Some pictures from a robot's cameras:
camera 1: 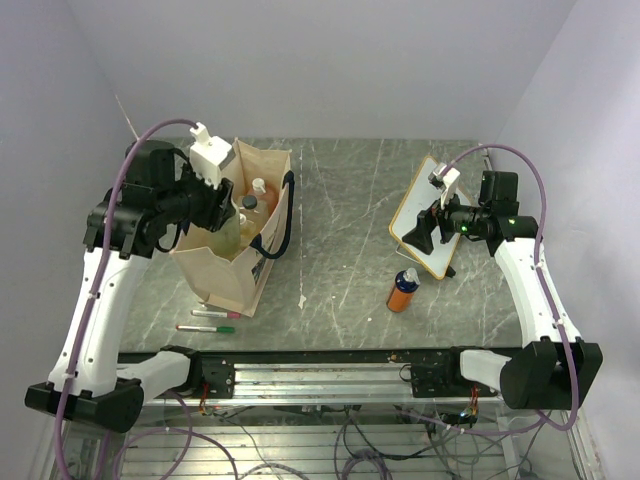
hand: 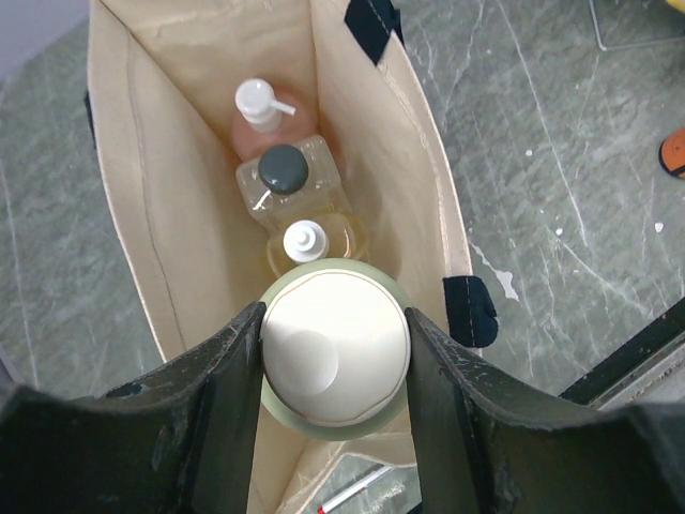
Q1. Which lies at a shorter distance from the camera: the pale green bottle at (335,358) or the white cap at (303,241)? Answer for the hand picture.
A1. The pale green bottle

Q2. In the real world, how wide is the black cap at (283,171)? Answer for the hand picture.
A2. Roughly 3.5 centimetres

